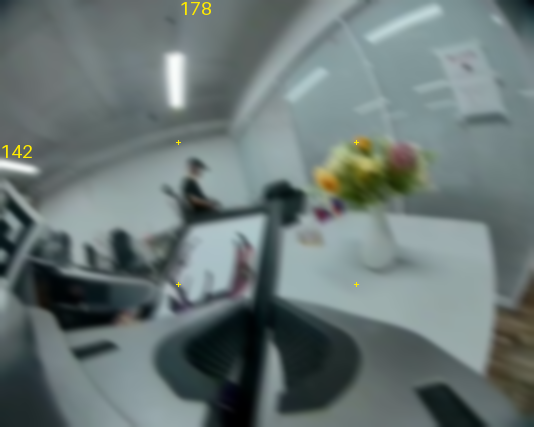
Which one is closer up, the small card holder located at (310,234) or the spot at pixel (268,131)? The small card holder located at (310,234) is closer to the camera.
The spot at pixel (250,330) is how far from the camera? Looks like 9.4 cm.
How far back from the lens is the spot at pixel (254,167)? That's 325.3 cm.
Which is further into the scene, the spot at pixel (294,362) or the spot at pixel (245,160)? The spot at pixel (245,160), I'd say.
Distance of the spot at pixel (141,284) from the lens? It's roughly 10.8 cm from the lens.
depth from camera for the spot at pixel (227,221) 17.0 cm from the camera.
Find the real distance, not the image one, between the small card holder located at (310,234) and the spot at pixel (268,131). Roughly 223.5 cm.
